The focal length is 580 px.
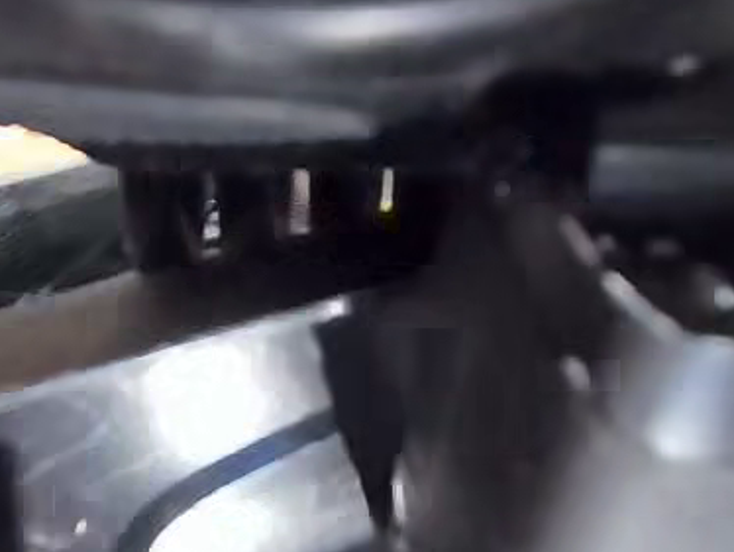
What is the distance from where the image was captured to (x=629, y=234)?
0.049 m

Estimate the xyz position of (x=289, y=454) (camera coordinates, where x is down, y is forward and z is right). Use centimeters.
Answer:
(3.4, 11.0, -1.5)

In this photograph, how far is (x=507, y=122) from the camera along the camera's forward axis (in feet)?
0.181

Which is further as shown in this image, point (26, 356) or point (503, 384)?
point (26, 356)

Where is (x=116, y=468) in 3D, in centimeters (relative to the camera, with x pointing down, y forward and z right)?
(3.5, 10.4, -4.6)

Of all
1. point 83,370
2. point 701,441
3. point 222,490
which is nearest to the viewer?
point 701,441

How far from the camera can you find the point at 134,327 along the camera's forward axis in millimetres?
80

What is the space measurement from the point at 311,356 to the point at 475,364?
0.049m

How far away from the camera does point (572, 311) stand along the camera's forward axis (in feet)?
0.157

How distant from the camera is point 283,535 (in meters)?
0.118

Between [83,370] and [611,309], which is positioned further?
[83,370]

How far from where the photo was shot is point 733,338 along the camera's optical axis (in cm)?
4.2

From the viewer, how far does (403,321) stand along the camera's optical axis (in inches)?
2.95

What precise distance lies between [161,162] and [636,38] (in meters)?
0.050

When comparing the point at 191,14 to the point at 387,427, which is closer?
the point at 191,14

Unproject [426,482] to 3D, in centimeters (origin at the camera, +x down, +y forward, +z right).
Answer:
(2.5, 7.2, 0.7)

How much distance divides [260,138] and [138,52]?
15 mm

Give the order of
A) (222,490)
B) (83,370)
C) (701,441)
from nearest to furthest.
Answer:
(701,441), (83,370), (222,490)

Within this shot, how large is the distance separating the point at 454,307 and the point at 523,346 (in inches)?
0.44

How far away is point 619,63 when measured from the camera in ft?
0.173

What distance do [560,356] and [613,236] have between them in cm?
1.0

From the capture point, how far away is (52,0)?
1.78 inches
